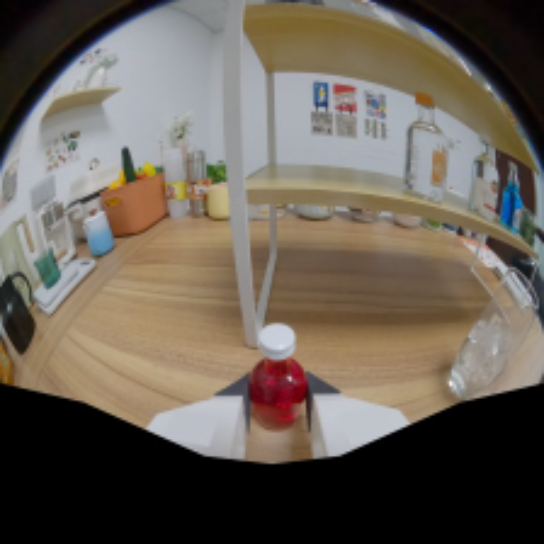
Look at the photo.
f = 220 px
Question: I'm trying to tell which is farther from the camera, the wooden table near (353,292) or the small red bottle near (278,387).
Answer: The wooden table is farther.

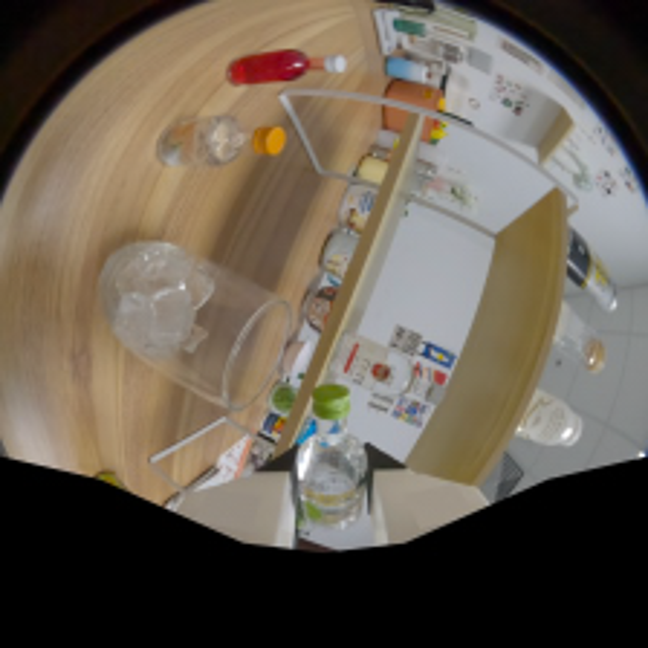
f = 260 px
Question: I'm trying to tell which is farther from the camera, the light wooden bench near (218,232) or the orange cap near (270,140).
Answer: The light wooden bench is farther.

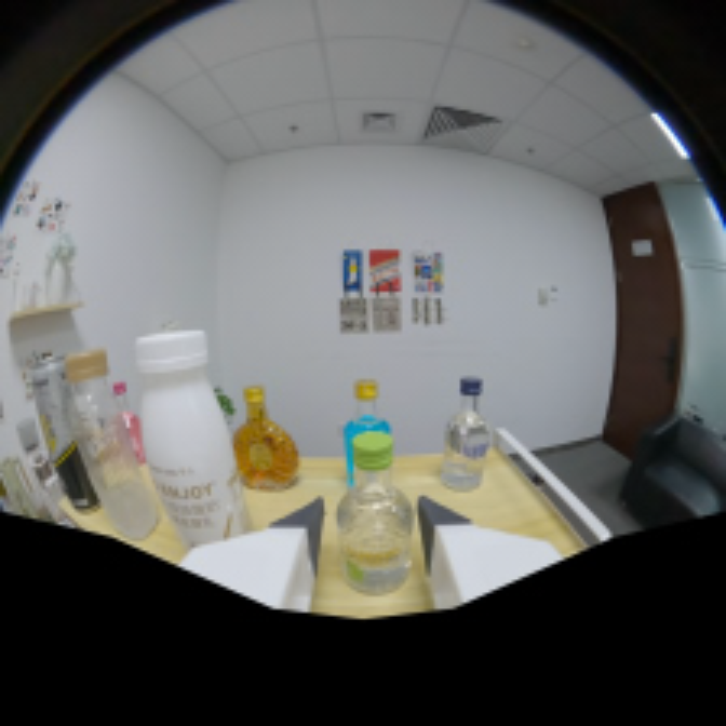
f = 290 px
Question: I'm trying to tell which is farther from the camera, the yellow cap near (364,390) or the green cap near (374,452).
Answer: The yellow cap is farther.

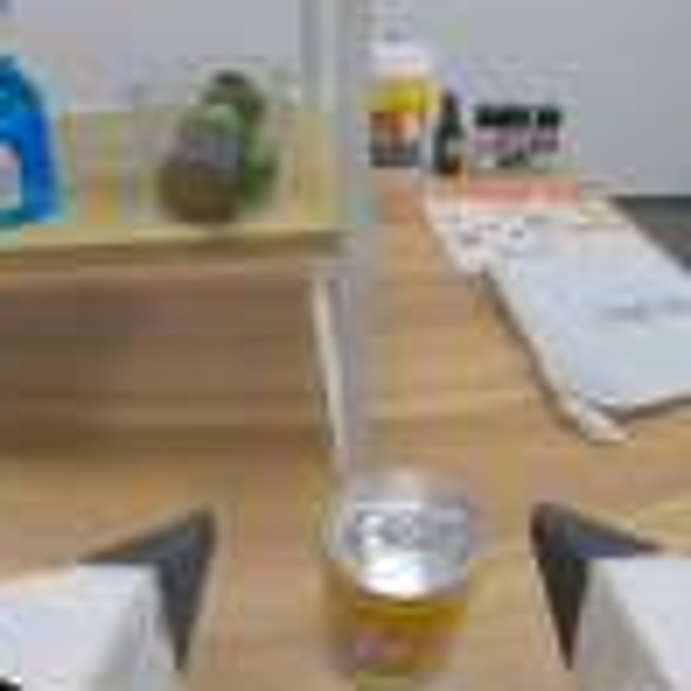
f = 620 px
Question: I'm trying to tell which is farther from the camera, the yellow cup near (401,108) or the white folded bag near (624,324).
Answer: The yellow cup is farther.

